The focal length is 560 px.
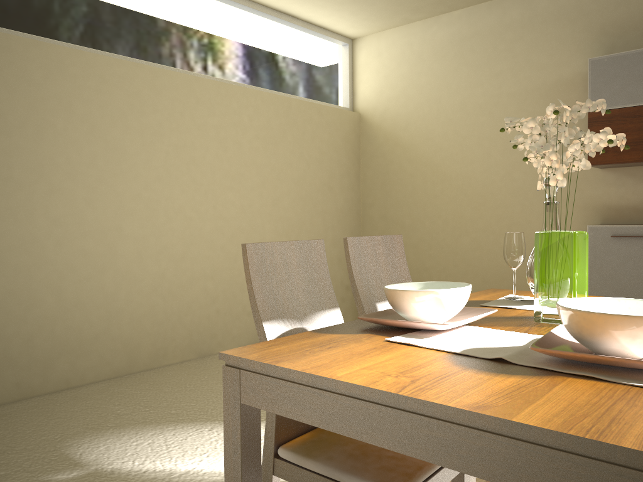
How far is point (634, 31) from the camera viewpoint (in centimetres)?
419

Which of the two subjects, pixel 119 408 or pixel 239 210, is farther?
pixel 239 210

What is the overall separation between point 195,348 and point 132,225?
1.10 m

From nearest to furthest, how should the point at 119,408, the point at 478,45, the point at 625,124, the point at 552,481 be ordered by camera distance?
the point at 552,481 < the point at 119,408 < the point at 625,124 < the point at 478,45

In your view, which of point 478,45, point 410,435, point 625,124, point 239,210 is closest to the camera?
point 410,435

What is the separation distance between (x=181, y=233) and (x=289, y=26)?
7.66 ft

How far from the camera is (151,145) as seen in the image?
403 centimetres

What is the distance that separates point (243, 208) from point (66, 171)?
1.50m

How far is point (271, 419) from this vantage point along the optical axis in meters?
1.50

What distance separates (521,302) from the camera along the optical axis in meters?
1.86

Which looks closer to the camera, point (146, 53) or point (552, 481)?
point (552, 481)

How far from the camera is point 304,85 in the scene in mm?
5414

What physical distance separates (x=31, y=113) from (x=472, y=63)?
3.64 meters

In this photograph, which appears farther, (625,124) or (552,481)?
(625,124)

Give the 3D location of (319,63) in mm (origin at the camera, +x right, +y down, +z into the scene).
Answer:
(-22, -1774, 5568)

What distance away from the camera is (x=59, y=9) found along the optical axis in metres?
3.64

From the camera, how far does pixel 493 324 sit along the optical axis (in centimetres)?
152

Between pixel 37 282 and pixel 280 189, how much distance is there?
2.23m

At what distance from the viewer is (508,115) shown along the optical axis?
4844 millimetres

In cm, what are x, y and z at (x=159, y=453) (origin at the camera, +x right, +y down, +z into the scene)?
(-76, 99, 259)

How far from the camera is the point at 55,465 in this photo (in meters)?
2.47

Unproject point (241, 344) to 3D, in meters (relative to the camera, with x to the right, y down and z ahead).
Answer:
(-0.68, 0.88, 4.71)

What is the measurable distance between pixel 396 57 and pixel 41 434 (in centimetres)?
450
